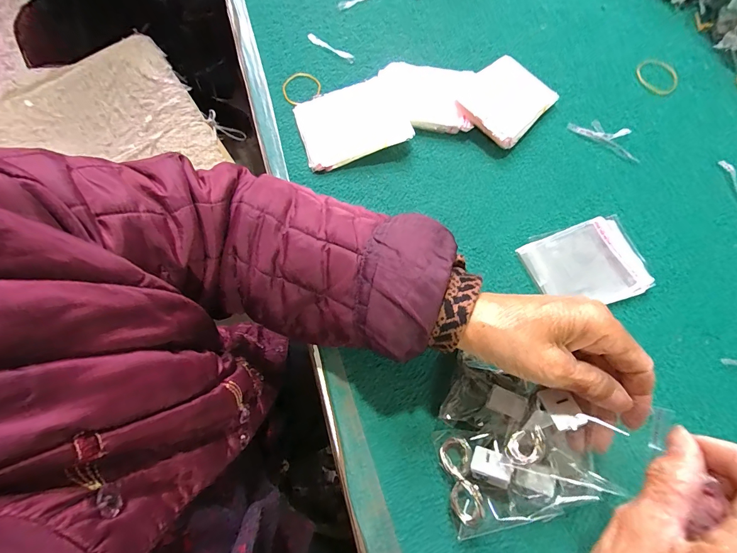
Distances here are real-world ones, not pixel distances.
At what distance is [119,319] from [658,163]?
46.6cm

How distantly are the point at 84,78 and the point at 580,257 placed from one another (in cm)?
81.5

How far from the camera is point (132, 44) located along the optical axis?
0.599m

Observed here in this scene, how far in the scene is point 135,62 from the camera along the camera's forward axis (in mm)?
592

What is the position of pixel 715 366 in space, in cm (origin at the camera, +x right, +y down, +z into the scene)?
(28.4, 7.3, 28.7)

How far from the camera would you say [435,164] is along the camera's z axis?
35.4 centimetres

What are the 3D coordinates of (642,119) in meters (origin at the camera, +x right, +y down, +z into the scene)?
(0.288, -0.166, 0.368)

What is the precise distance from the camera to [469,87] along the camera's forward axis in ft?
1.182

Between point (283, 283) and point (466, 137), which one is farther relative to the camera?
point (466, 137)

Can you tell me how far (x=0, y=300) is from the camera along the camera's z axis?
4.79 inches

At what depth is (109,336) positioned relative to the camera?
6.01 inches

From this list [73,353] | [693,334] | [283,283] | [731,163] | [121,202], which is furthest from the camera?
[731,163]

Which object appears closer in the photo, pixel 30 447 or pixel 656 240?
pixel 30 447

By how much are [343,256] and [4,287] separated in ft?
0.534

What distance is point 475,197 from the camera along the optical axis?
34.1 centimetres

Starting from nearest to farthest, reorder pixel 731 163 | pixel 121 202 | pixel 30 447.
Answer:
pixel 30 447 < pixel 121 202 < pixel 731 163

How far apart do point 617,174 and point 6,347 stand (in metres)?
0.452

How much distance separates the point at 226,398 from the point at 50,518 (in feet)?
0.338

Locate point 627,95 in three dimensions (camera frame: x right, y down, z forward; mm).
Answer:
(281, -197, 379)

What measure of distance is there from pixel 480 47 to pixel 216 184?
343 mm

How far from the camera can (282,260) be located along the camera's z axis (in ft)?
0.825

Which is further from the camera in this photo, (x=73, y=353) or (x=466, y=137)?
(x=466, y=137)

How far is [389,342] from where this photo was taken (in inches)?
8.97
